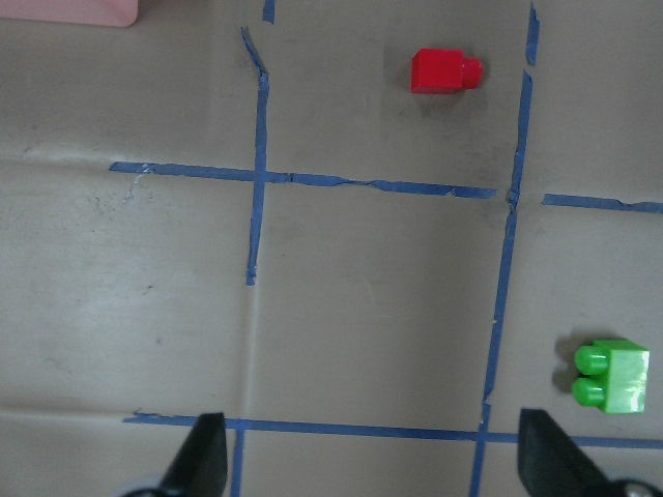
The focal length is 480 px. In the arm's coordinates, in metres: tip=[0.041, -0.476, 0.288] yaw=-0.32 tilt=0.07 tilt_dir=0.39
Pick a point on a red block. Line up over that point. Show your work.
Red block: at (440, 71)
Spot straight below the gripper: (334, 292)
Gap right in the picture ~ 0.091 m
Gap up in the picture ~ 0.189 m
Picture right, in the arm's axes = (cos(yaw), sin(yaw)) = (cos(-0.32), sin(-0.32)) = (0.949, -0.315)
Picture up, in the arm's axes = (-sin(yaw), cos(yaw)) = (0.315, 0.949)
Move = gap right * picture right + gap up * picture up = 0.091 * (0.949, -0.315) + 0.189 * (0.315, 0.949) = (0.146, 0.151) m
Target = tip + move = (0.041, -0.476) + (0.146, 0.151) = (0.187, -0.325) m
Distance to move = sqrt(0.146**2 + 0.151**2) = 0.210 m
Lined up already (within 0.02 m)? 0.210 >= 0.02, so no
